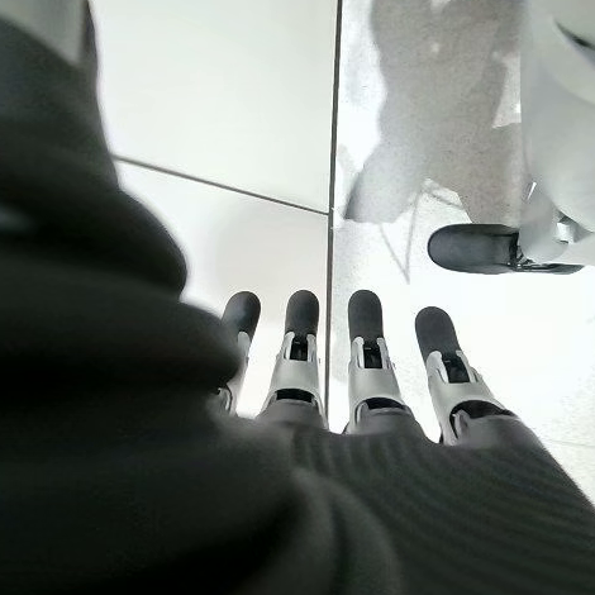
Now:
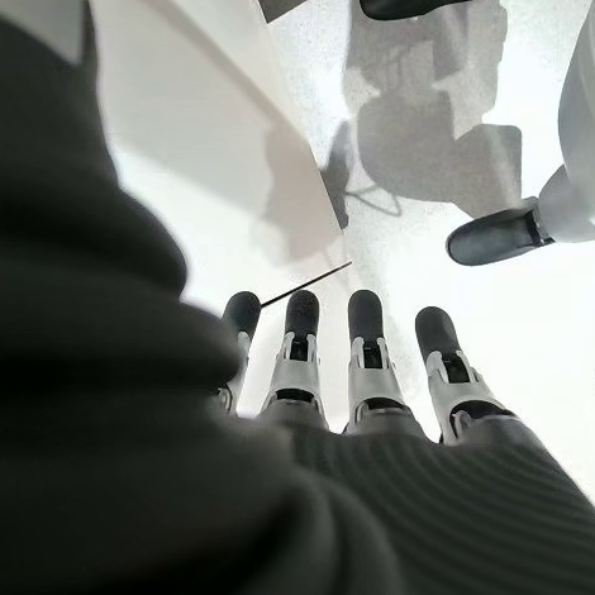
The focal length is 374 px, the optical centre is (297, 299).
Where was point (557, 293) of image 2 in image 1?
[513, 324]
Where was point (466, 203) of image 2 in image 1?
[465, 203]
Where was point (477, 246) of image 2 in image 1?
[457, 249]
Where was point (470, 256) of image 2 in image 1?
[448, 258]
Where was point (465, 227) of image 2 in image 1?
[451, 227]
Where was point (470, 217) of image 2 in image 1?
[463, 219]
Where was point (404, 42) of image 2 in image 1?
[472, 12]
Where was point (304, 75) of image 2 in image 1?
[361, 8]
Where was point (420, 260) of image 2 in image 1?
[400, 244]
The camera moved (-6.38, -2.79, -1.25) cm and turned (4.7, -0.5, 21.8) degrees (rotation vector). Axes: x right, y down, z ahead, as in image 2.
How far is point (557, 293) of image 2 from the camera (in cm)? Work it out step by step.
In image 1: (513, 324)
Lens distortion: small
With the camera's turn undone = (513, 324) rotated by (-4.7, 0.5, -21.8) degrees = (517, 271)
Shift in x = 517 - 557 = -40 px
Pixels from centre = 517 - 297 = 220 px
Depth = (focal length * move right - pixels from centre * move ahead) / shift = (374 * (-6.38) - 220 * (-1.25)) / (-40) = (-2386.12 - (-275)) / (-40) = -2111.12 / (-40) = 52.8 cm
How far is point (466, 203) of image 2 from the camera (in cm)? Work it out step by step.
In image 1: (465, 203)
Lens distortion: small
With the camera's turn undone = (465, 203) rotated by (-4.7, 0.5, -21.8) degrees = (424, 180)
Shift in x = 424 - 466 = -42 px
Pixels from centre = 424 - 297 = 127 px
Depth = (focal length * move right - pixels from centre * move ahead) / shift = (374 * (-6.38) - 127 * (-1.25)) / (-42) = (-2386.12 - (-158.75)) / (-42) = -2227.37 / (-42) = 53.0 cm
